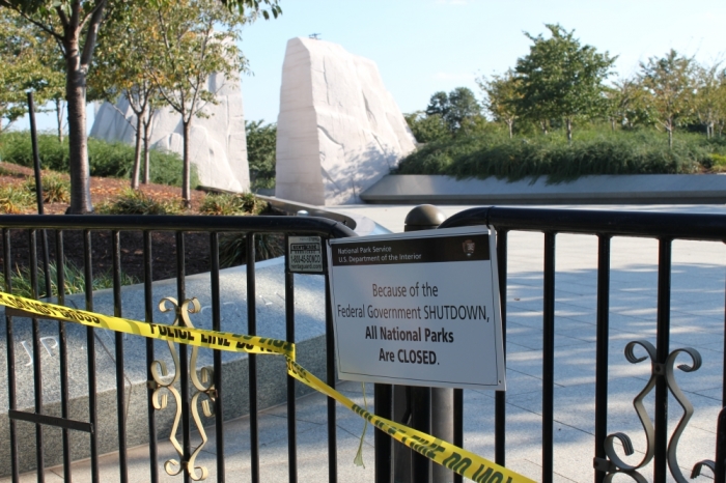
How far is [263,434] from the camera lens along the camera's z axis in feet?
13.2

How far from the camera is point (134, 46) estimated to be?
15961 millimetres

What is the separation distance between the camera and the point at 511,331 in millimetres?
6000

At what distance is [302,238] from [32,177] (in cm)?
1652

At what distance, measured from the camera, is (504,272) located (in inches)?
71.7

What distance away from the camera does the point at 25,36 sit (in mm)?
22391

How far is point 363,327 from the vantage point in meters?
1.97

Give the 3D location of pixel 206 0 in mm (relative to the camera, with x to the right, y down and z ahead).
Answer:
(-3569, -5513, 16031)

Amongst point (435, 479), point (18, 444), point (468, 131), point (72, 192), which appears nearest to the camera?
point (435, 479)

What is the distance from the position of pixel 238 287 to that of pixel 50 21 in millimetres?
11267

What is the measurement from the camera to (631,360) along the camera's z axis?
4.92 ft

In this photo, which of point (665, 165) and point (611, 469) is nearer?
point (611, 469)

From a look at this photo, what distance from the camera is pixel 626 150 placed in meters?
23.4

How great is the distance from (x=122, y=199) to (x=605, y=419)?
1046 cm

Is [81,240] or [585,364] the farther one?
[81,240]

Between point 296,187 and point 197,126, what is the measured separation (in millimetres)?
5802

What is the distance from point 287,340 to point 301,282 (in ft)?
10.0

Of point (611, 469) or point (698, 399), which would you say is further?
point (698, 399)

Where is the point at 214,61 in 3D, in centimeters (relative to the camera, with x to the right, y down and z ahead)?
(-343, -414, 1614)

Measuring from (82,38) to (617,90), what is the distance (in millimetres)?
22160

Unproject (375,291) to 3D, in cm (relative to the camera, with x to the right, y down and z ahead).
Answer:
(4, 14, 193)

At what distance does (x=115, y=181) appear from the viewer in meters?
20.2

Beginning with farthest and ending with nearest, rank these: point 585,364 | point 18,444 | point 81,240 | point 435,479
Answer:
1. point 81,240
2. point 585,364
3. point 18,444
4. point 435,479
